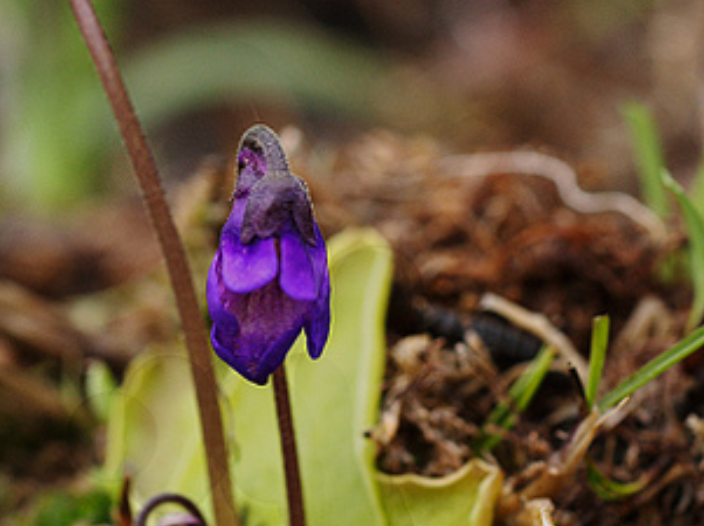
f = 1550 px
Operator: Find the real distance, not the image one, between the slender flower stalk located at 183,291 and the purple flower located at 267,265. In mm, please.
Robot: 15
Operator: Ignore everything else; how wide is the purple flower located at 267,265, in mm?
Robot: 9
Operator: Along whichever side is longest, how long is the purple flower located at 267,265, in mm?
Robot: 20
